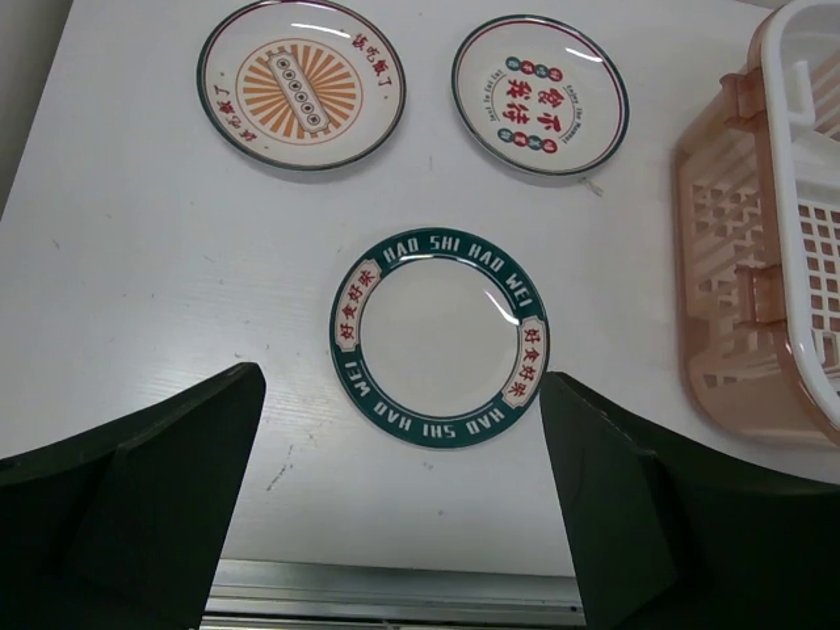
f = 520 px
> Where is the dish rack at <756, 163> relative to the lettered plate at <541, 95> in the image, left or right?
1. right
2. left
1.
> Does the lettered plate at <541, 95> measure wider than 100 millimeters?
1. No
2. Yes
2.
